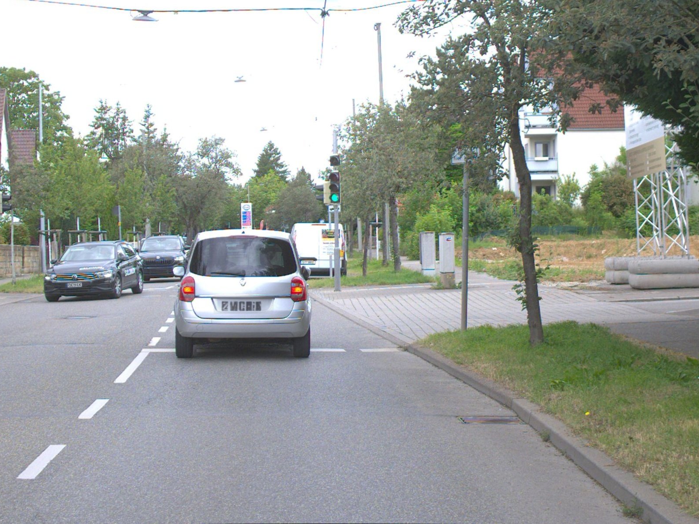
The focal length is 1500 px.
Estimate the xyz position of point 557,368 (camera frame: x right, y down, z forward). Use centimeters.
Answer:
(202, 102, 1455)

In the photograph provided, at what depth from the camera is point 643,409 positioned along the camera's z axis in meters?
11.3

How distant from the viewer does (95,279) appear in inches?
1457

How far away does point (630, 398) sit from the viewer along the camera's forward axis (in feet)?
38.9

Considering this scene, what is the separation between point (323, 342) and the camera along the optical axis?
68.5 ft

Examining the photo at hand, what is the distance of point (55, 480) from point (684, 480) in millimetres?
3812

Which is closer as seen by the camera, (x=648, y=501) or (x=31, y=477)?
(x=648, y=501)

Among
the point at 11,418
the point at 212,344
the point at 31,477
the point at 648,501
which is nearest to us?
the point at 648,501

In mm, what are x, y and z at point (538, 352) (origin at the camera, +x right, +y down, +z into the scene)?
(2079, 991, 16498)

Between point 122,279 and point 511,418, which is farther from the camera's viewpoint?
point 122,279

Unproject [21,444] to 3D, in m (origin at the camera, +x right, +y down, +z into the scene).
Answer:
(-2.38, 1.32, 10.83)

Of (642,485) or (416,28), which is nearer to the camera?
(642,485)

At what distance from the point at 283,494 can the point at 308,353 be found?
29.5 ft

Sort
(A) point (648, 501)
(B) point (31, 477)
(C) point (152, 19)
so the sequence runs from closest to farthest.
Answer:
(A) point (648, 501), (B) point (31, 477), (C) point (152, 19)

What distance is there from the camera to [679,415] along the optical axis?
10.8 m

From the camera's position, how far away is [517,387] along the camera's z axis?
45.9 feet

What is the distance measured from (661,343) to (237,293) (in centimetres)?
488

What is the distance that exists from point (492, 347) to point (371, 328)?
7.02m

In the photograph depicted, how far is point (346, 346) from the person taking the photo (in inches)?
807

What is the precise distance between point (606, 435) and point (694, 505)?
2.48 m

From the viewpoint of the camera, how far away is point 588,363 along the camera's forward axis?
48.6ft

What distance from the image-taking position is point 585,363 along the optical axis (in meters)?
14.9

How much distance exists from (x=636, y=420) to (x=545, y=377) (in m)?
3.31
